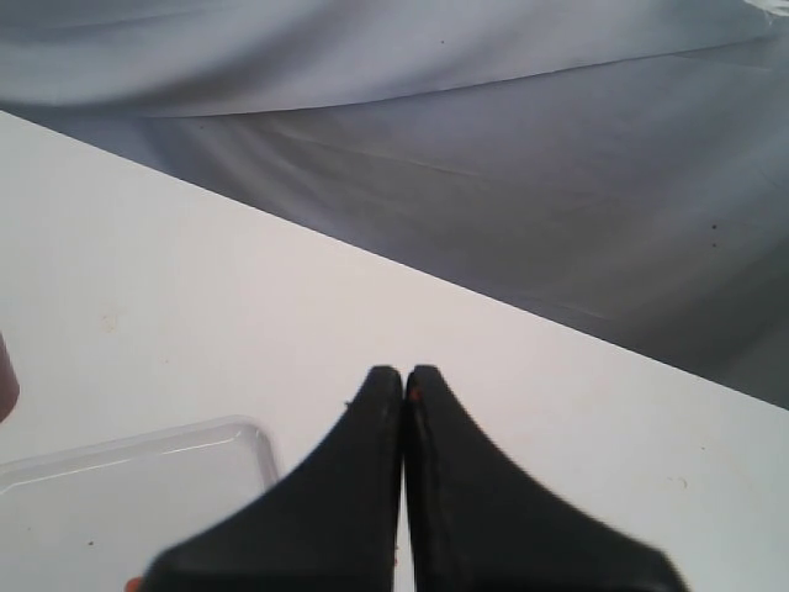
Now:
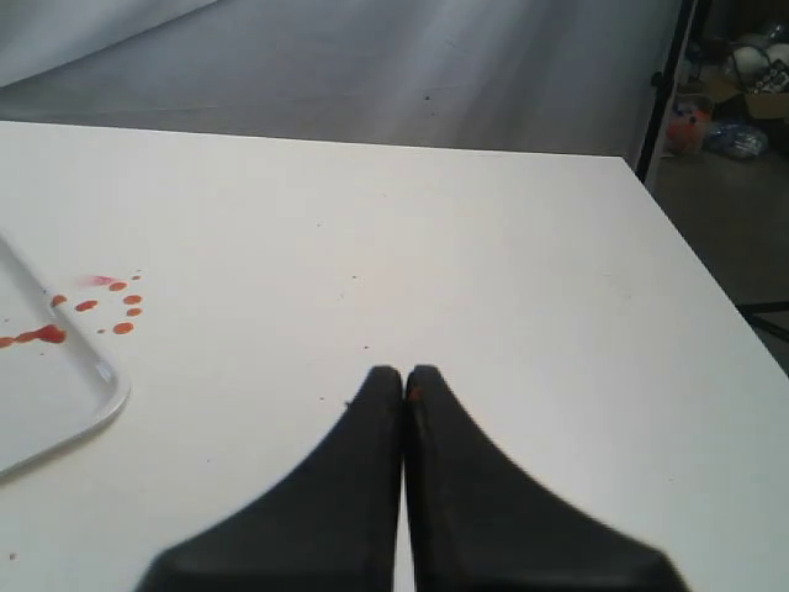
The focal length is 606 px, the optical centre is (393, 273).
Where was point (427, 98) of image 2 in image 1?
[713, 226]
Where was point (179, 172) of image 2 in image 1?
[451, 360]
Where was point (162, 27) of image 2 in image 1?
[448, 90]
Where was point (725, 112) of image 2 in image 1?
out of view
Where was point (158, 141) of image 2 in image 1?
[434, 297]
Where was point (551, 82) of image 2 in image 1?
out of view
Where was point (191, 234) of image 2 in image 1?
hidden
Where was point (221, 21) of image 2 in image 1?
[509, 96]
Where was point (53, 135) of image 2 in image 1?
[336, 261]
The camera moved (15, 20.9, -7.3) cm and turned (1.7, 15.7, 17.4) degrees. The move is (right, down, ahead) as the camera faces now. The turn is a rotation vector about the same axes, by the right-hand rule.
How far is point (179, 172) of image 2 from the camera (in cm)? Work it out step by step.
Same point in image 1: (451, 360)
Lens distortion: small
With the camera's turn undone = (451, 360) rotated by (-1.7, -15.7, -17.4) degrees = (313, 383)
Shift in y = 383 - 172 = 211 px
Pixels from centre = 383 - 273 = 110 px
Depth = (focal length * move down - pixels from centre * move ahead) / shift = (606 * 20.9 - 110 * (-7.3)) / 211 = (12665.4 - (-803)) / 211 = 13468.4 / 211 = 63.8 cm
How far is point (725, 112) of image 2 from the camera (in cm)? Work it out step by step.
Same point in image 1: out of view, so can't triangulate
Depth by eye ≈ 270.6 cm
